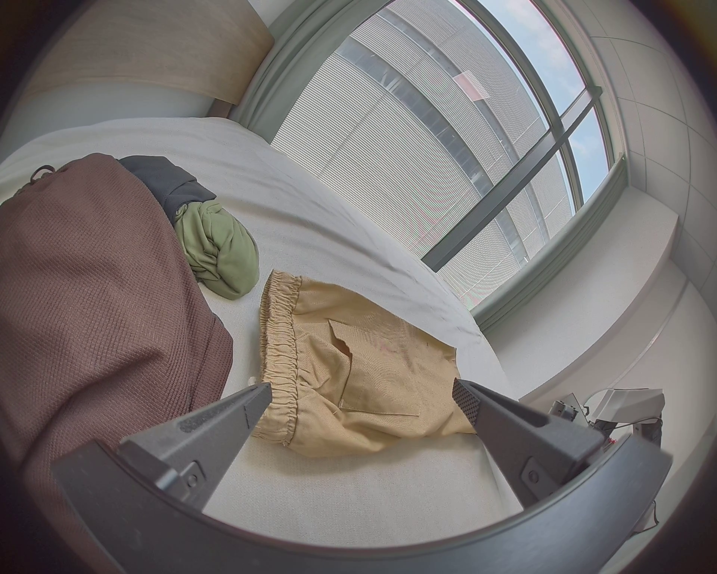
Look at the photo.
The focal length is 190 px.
Q: Work out how far the surface at <461, 247> is from the camera's viewpoint. Give it in centimetres. Digits only.
A: 132.0
Q: Depth of the surface at <525, 280> from the viewer? Give it in centimetres. Digits only.
A: 142.2
Q: The surface at <317, 173> vs the surface at <293, 420>: is the first one nearer the camera? Write 1 for yes and 0 for no.
A: 0
Q: Is the surface at <309, 317> at less than 33 centimeters from the camera? Write 1 for yes and 0 for no.
A: 1
Q: Figure out whether the surface at <352, 259> or the surface at <415, 132> is nearer the camera.
A: surface at <352, 259>
Q: what is distance between the surface at <309, 317> and the surface at <415, 132>
Give it in centimetres. Digits only.
A: 124.3
Q: Measure how far the surface at <352, 259> and the surface at <461, 247> are from each other. Give it in centimetres. Digits only.
A: 117.0
Q: Estimate the distance that separates the surface at <525, 280> and the surface at <317, 173>. Give it in centimetres. Digits only.
A: 189.3
